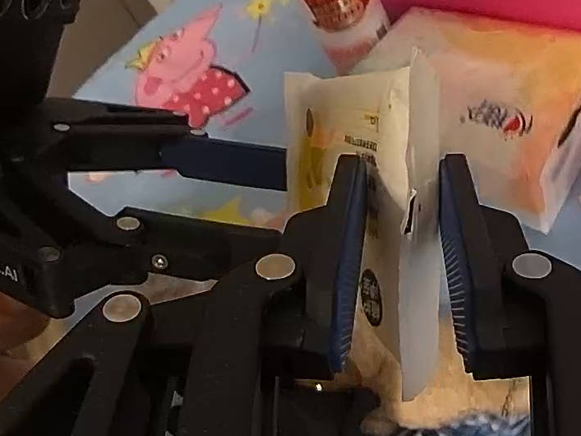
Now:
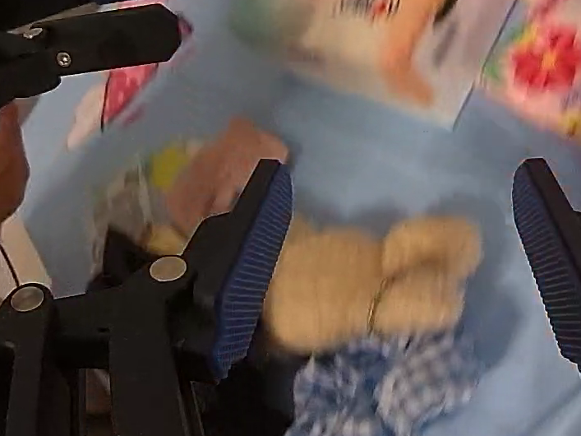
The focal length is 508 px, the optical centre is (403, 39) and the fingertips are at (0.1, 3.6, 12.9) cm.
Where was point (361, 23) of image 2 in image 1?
[492, 136]
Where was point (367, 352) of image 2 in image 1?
[474, 428]
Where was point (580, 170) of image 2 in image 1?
out of view
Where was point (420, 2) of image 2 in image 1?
[549, 126]
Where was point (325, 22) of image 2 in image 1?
[452, 128]
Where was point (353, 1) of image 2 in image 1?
[483, 114]
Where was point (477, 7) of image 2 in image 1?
out of view
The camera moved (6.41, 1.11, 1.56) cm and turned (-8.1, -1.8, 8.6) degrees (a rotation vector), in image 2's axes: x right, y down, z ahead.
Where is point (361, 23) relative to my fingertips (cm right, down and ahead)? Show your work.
In image 1: (492, 136)
Lens distortion: small
With the camera's turn undone = (492, 136) rotated by (8.1, 1.8, -8.6) degrees = (515, 48)
Disparity in x = 515 - 361 = 154 px
Pixels from centre = 515 - 403 = 112 px
Depth = (focal length * move right - pixels from centre * move ahead) / disparity = (508 * 6.41 - 112 * 1.56) / 154 = (3256.28 - 174.72) / 154 = 3081.56 / 154 = 20.0 cm
Right of the camera = (x - centre x) * depth / focal length = (361 - 403) * 20.0 / 508 = -1.7 cm
Down from the camera = (y - centre y) * depth / focal length = (23 - 39) * 20.0 / 508 = -0.6 cm
Offset = (right, down, depth) - fingertips = (-1.7, -0.6, 20.0) - (0.1, 3.6, 12.9) = (-1.8, -4.2, 7.1) cm
If I closed now, would that point be between the fingertips? no
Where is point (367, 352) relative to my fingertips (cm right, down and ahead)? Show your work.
In image 1: (474, 428)
Lens distortion: too large to triangulate
Depth ~ 15.1 cm
Right of the camera ~ -1.2 cm
Down from the camera ~ 10.8 cm
Offset = (right, down, depth) - fingertips = (-1.2, 10.8, 15.1) - (0.1, 3.6, 12.9) = (-1.3, 7.2, 2.2) cm
If I closed now, would that point be between the fingertips? no
